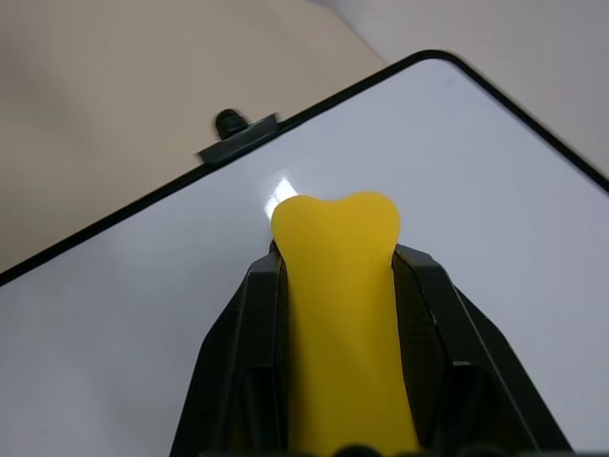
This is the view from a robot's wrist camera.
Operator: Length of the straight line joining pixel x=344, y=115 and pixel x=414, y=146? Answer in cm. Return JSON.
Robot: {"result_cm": 2.8}
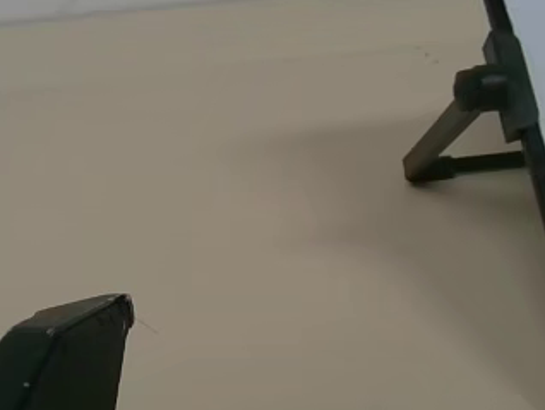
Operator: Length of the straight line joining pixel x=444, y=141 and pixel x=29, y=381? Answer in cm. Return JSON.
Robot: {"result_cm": 20.9}
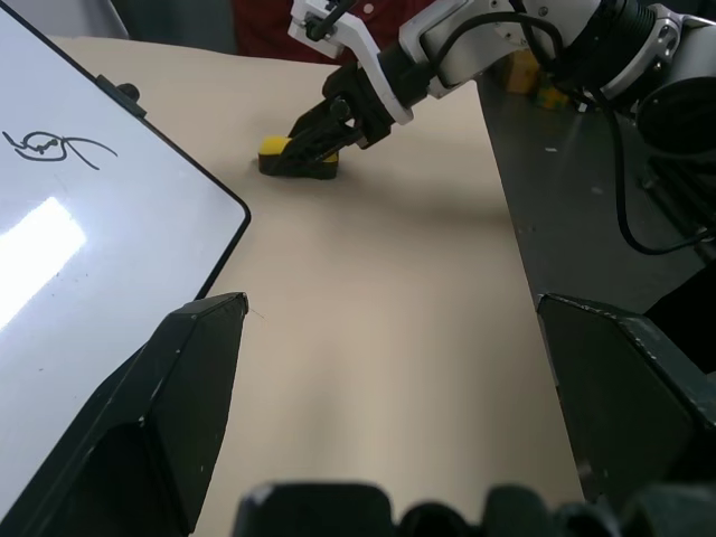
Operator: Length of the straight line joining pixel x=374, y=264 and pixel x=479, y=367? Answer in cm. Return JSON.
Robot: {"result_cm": 10.3}
